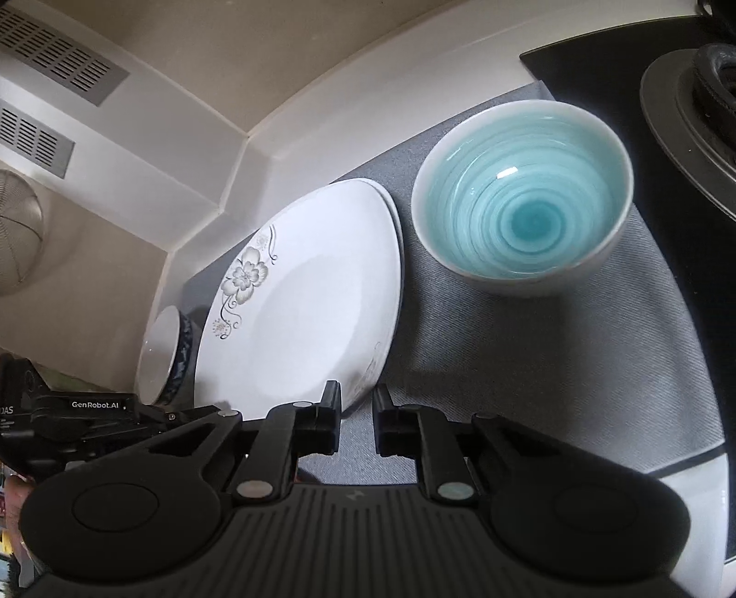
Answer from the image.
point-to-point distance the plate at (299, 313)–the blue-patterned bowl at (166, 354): 162 millimetres
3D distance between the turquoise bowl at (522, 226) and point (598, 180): 56 millimetres
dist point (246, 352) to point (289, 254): 98 millimetres
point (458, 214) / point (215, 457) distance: 182 millimetres
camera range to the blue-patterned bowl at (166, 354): 319 millimetres
